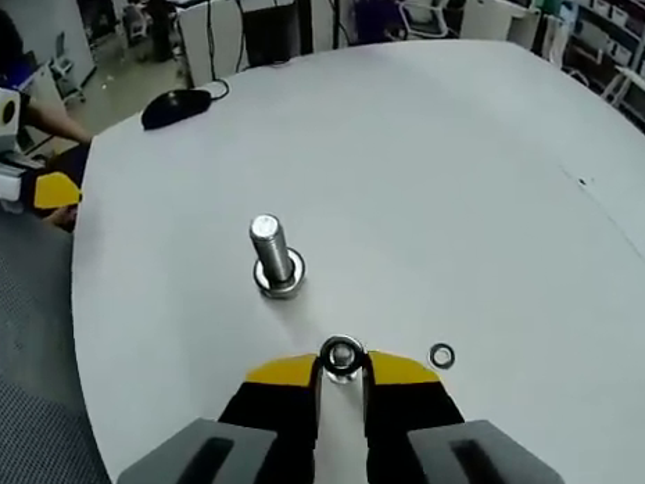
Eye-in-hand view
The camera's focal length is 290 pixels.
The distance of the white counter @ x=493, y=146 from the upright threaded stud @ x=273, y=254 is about 11.8 inches.
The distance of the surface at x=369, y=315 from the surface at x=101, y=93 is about 149.4 inches.
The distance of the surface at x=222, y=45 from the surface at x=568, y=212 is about 78.0 inches.
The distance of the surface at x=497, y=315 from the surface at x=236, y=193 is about 9.8 inches.
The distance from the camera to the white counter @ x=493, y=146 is 12.0 inches.
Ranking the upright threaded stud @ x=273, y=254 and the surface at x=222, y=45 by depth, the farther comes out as the surface at x=222, y=45.
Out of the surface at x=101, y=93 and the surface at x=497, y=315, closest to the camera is the surface at x=497, y=315.
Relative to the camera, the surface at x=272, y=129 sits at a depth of 12.8 inches.
